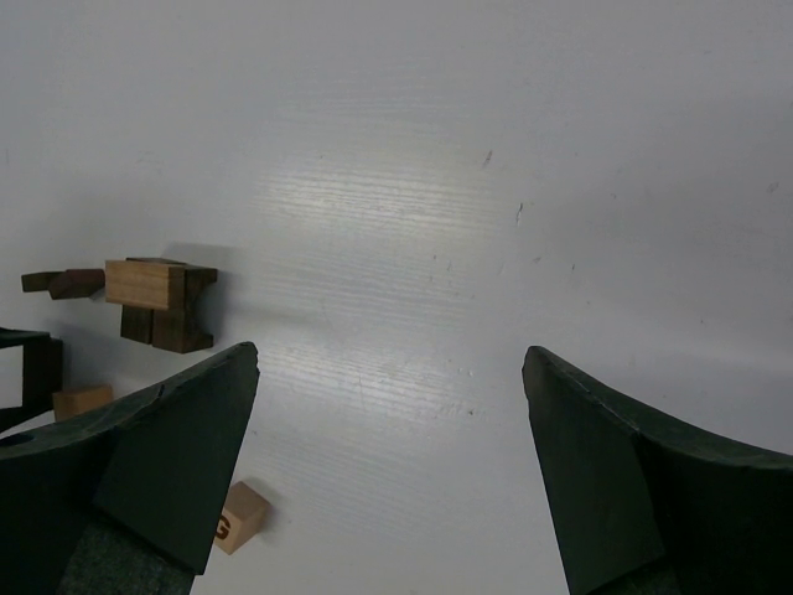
If you spun the picture half a turn, which of the brown block at (243, 515) or the tan block at (153, 285) would sit lower in the frame?
Answer:
the tan block
Working up from the photo's lower edge, would the tan block at (153, 285) be met later than the brown block at (243, 515)?
Answer:
yes
